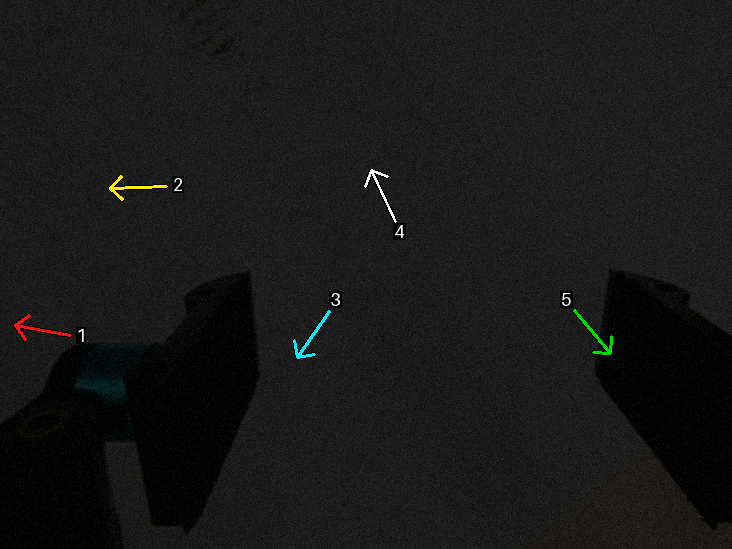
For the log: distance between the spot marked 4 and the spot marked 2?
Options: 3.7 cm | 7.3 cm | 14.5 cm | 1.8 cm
14.5 cm
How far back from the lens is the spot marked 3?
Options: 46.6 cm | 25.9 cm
25.9 cm
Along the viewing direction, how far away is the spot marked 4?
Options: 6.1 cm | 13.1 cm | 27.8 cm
27.8 cm
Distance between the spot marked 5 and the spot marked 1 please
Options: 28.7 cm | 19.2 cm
28.7 cm
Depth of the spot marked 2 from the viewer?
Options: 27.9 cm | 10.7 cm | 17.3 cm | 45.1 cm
27.9 cm
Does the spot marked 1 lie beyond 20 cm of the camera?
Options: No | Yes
Yes
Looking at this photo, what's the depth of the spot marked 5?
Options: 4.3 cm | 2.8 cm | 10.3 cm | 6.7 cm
10.3 cm
